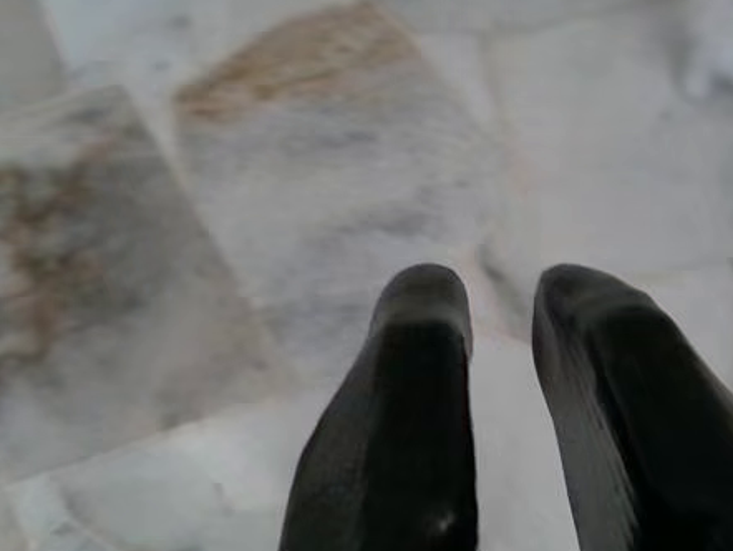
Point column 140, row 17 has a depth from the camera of 0.88 metres.
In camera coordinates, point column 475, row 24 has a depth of 0.81 metres.
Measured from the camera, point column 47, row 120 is 0.87 metres away.
